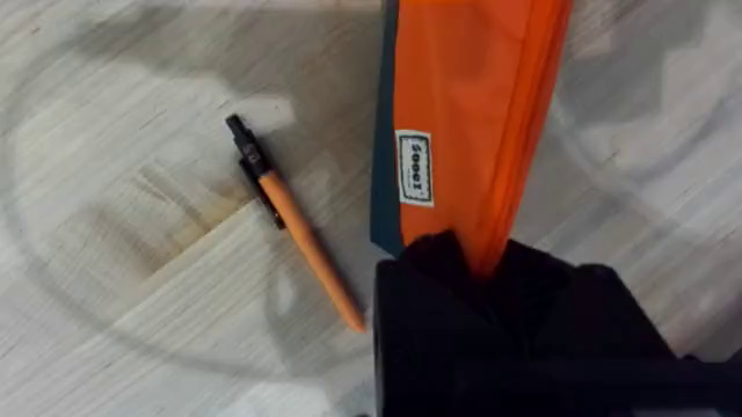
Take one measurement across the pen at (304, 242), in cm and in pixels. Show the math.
Real size ≈ 14.3 cm
Endpoints: (228, 118), (358, 331)
Size in the image = √((358 - 228)² + (331 - 118)²) = 250 px
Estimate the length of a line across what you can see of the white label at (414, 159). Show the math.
Real size ≈ 3.8 cm
Endpoints: (413, 130), (416, 204)
Size in the image = √((416 - 413)² + (204 - 130)²) = 74 px
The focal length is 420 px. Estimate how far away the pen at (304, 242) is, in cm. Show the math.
Depth = focal length × real size / size in the image = 420 × 14.3 / 250 = 24.0 cm
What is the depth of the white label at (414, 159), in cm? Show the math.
Depth = focal length × real size / size in the image = 420 × 3.8 / 74 = 21.6 cm
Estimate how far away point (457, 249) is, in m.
0.174
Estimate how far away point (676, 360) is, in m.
0.111
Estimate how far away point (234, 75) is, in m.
0.213
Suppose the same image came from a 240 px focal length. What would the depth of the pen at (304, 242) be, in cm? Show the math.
Depth = focal length × real size / size in the image = 240 × 14.3 / 250 = 13.7 cm
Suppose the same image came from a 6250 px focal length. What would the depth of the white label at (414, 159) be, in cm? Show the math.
Depth = focal length × real size / size in the image = 6250 × 3.8 / 74 = 320.9 cm
